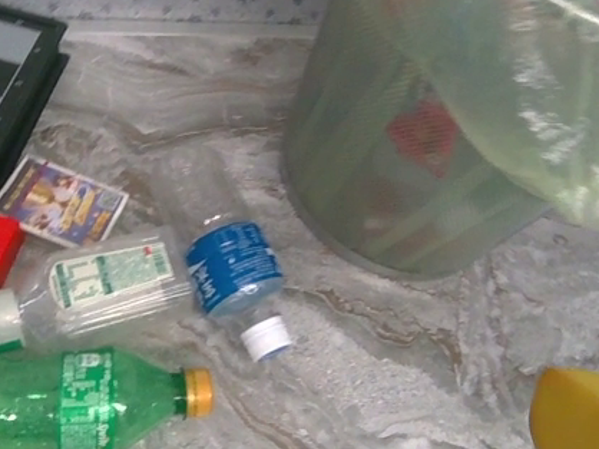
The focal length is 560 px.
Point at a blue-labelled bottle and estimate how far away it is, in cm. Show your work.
Location: (234, 268)
Endpoints: (184, 147), (267, 356)
Apparent span = √((267 − 184)² + (356 − 147)²) = 225 px
True span ≈ 16.5 cm
Distance = focal length × true span ÷ apparent span = 560 × 16.5 ÷ 225 = 41.1 cm
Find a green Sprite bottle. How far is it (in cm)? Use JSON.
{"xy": [83, 402], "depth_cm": 31.5}
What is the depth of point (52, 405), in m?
0.313
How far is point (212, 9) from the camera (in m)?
0.609
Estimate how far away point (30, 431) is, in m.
0.310
